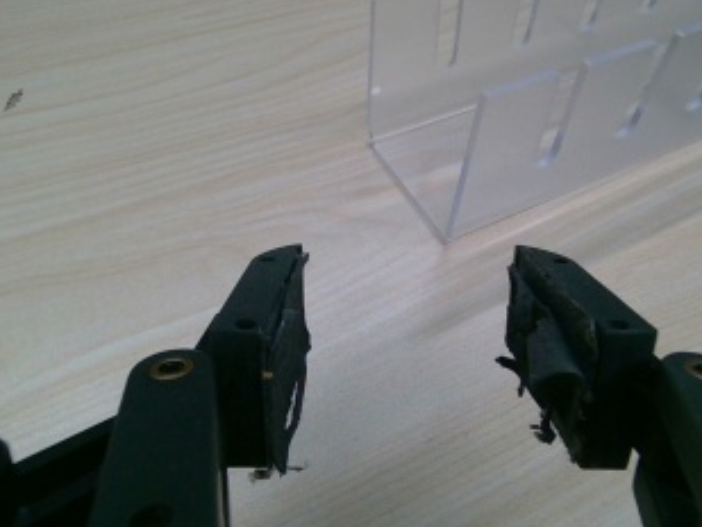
Q: Please determine whether the surface at <89, 469> is closer to the camera than the surface at <335, 391>.
A: Yep
Q: Could you estimate how far the surface at <560, 207> is from the camera? I need it in centimetres.
A: 20.5 centimetres
Q: Say which is nearer to the lens: the surface at <555, 450> or the surface at <564, 369>.
A: The surface at <564, 369>
Q: Find the distance between the surface at <21, 346> and the camera. I need it in centimetres.
A: 17.0 centimetres
Q: Range to the surface at <94, 298>? I need it in centimetres.
A: 18.1 centimetres
Q: How far is it from the surface at <89, 469> over to the surface at <335, 391>? I need it in centimetres.
A: 9.9 centimetres
Q: What's the straight distance from the surface at <21, 346> over to the surface at <564, 369>? I need it in centimetres.
A: 17.4 centimetres
